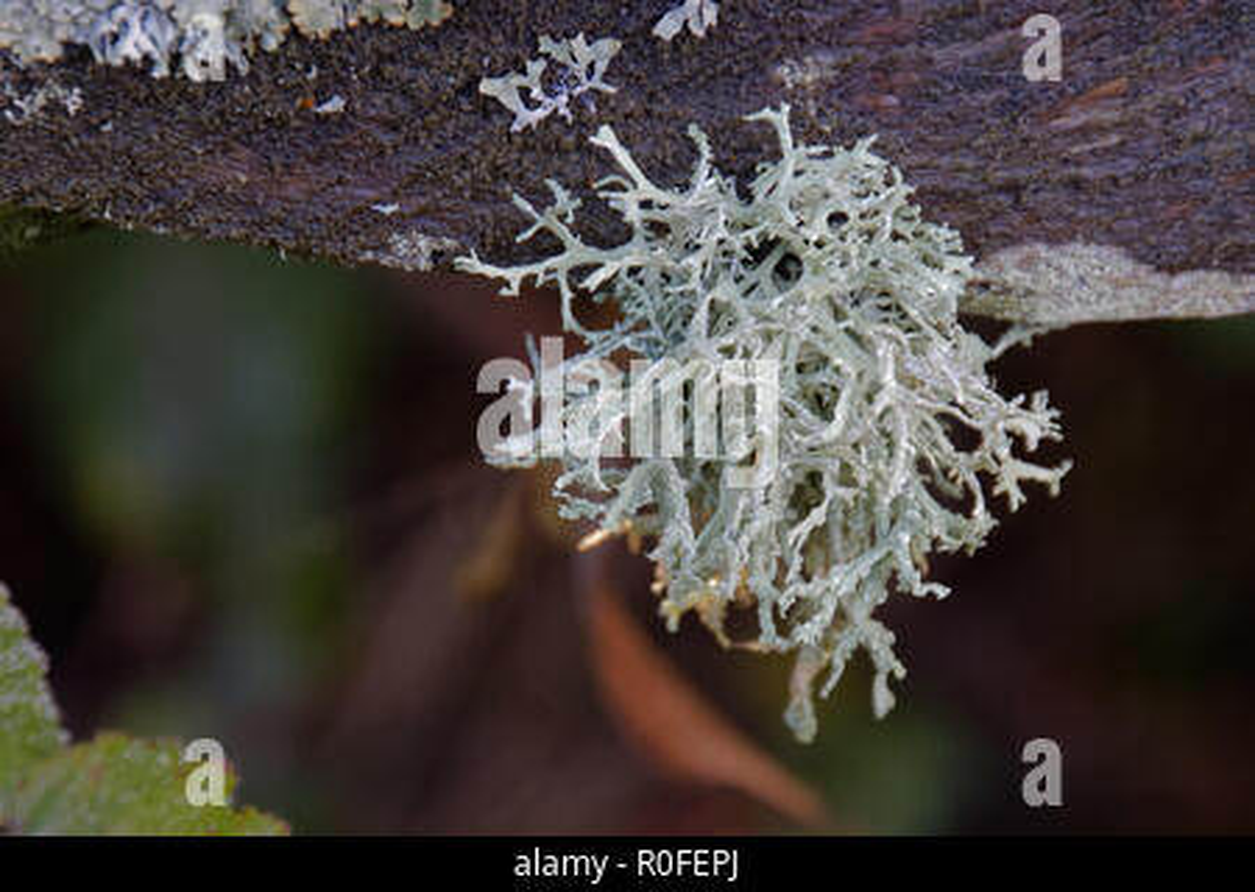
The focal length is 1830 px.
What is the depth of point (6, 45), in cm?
13.1
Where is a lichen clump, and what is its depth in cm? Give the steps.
Location: (840, 397)
Endpoints: (690, 129), (891, 703)
Apparent size = √((891 − 690)² + (703 − 129)²) = 608 px
Real size ≈ 4.7 cm
Depth = focal length × real size / apparent size = 1830 × 4.7 / 608 = 14.1 cm
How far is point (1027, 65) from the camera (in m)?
0.14
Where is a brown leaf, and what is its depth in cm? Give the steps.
Location: (679, 712)
Endpoints: (581, 595), (829, 829)
Apparent size = √((829 − 581)² + (829 − 595)²) = 341 px
Real size ≈ 4.1 cm
Depth = focal length × real size / apparent size = 1830 × 4.1 / 341 = 22.0 cm
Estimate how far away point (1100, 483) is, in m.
0.23
